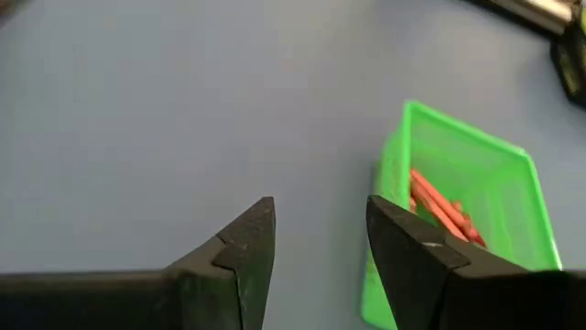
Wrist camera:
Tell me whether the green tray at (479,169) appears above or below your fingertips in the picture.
above

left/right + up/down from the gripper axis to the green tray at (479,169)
13.9 cm to the right; 3.1 cm down

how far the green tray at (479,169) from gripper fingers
19.0 cm

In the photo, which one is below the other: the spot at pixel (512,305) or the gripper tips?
the spot at pixel (512,305)

